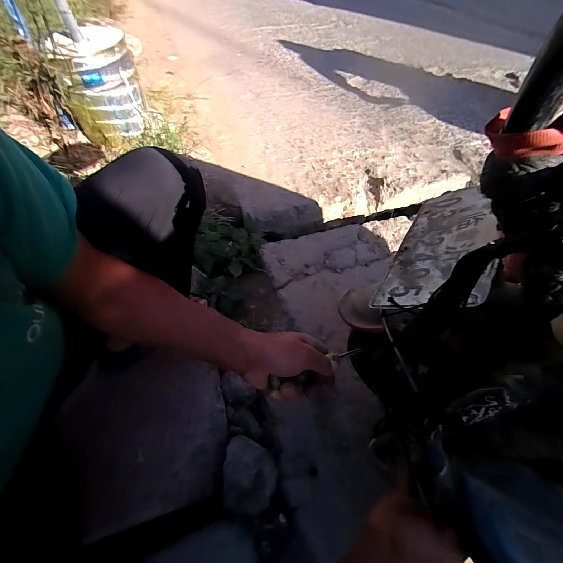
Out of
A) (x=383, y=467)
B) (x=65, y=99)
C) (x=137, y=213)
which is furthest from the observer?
(x=65, y=99)

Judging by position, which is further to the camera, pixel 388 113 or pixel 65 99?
pixel 388 113

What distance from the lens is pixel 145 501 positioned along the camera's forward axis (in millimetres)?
487

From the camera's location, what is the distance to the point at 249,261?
86.9 cm

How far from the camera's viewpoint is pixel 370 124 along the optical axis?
142.3 cm

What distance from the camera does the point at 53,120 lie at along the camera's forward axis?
947 millimetres

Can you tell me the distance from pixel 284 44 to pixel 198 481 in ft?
9.531

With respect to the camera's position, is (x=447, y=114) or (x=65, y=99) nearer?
(x=65, y=99)

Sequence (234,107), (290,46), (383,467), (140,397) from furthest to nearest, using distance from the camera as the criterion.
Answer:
(290,46)
(234,107)
(140,397)
(383,467)

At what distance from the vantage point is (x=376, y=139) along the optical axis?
1.326m

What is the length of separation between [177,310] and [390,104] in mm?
1819

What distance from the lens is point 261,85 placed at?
1.706m

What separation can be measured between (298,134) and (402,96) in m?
0.822

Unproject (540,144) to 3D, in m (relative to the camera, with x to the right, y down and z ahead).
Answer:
(0.112, -0.059, 0.117)

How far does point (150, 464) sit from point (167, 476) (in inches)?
1.58

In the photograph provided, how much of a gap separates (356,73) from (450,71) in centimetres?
76.0

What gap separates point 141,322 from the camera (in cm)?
33.2

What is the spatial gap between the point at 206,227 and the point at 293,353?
649mm

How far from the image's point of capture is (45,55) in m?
0.806

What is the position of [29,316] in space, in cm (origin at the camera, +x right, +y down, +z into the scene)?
(-20.1, 2.8, 21.5)

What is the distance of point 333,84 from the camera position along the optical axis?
5.739 ft

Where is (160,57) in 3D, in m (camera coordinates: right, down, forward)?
(-0.878, -1.632, 1.967)

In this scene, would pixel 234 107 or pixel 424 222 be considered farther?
pixel 234 107
